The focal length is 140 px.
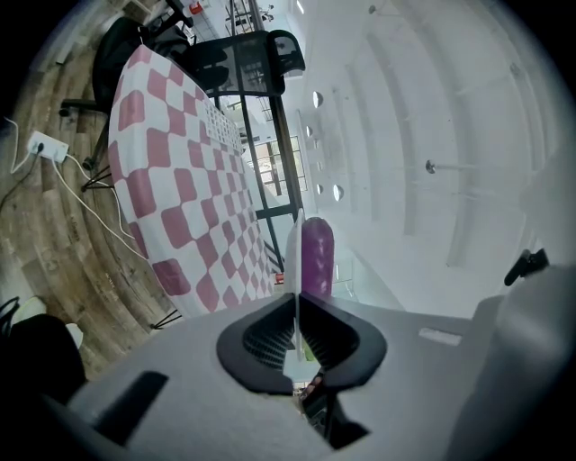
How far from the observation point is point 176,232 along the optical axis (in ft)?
0.81

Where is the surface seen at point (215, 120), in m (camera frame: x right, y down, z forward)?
(-0.311, -0.456, 0.438)

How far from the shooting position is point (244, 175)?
2.345 ft

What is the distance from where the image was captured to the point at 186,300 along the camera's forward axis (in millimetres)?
246

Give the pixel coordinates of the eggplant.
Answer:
(318,256)

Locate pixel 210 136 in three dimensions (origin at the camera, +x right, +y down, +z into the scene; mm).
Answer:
(-294, -342, 403)

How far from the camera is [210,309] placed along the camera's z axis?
0.29 meters

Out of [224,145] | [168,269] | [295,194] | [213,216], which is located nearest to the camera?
[168,269]

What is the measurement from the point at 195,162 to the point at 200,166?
2.1 centimetres

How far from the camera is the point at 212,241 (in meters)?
0.37

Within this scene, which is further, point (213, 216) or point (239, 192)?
point (239, 192)

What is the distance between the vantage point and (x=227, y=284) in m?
0.40

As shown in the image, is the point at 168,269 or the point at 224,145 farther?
the point at 224,145

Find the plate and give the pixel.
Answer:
(294, 256)

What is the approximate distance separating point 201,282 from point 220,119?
660 mm

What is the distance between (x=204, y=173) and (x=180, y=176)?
11.0cm

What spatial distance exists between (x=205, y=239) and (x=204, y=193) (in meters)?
0.14

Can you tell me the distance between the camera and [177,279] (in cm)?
23.3

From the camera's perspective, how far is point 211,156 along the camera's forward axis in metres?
0.41
